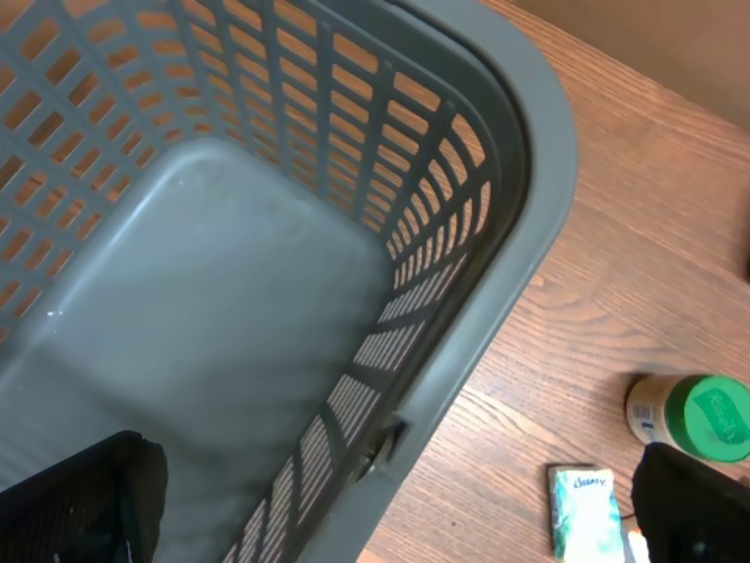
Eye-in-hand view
shift to point the gripper at the grey basket at column 519, row 186: 4.8 centimetres right, then 2.0 centimetres up.
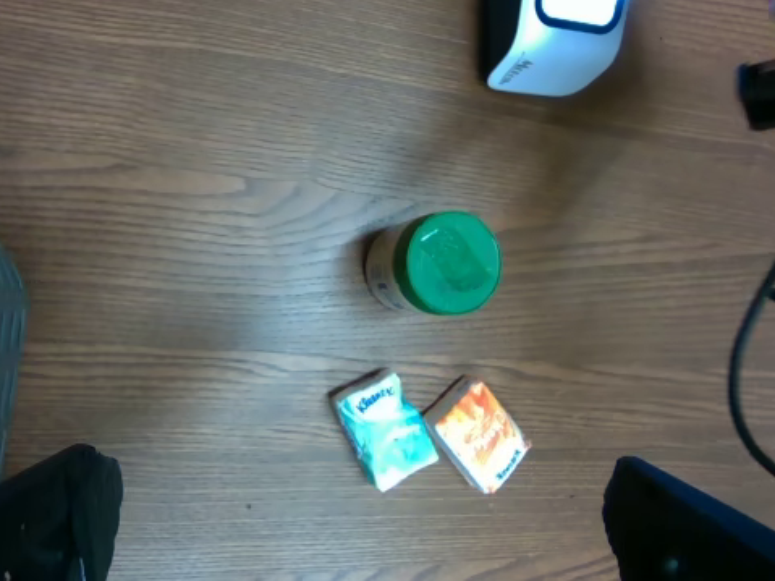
shift to point the gripper at the white plastic scanner at column 554, row 44: 14.2 centimetres right, then 6.6 centimetres up.
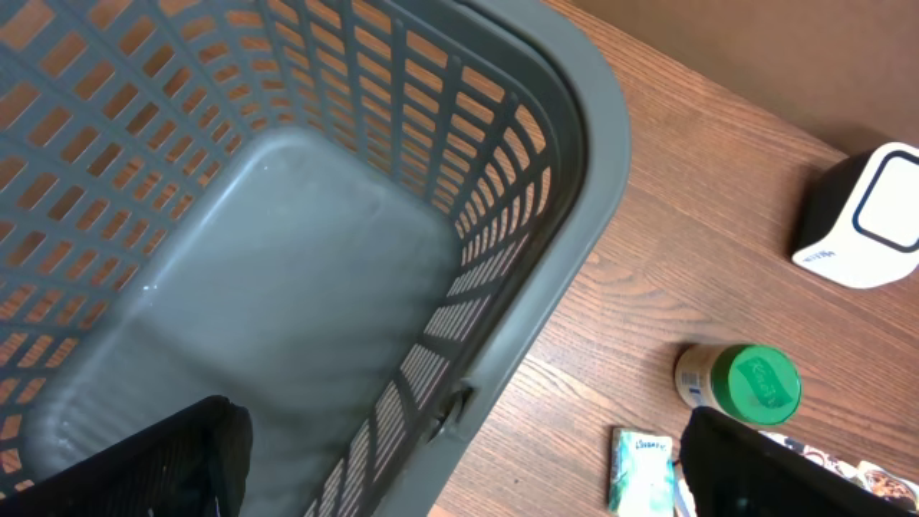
shift to point the gripper at the small teal packet: 16.3 centimetres right, then 27.8 centimetres down.
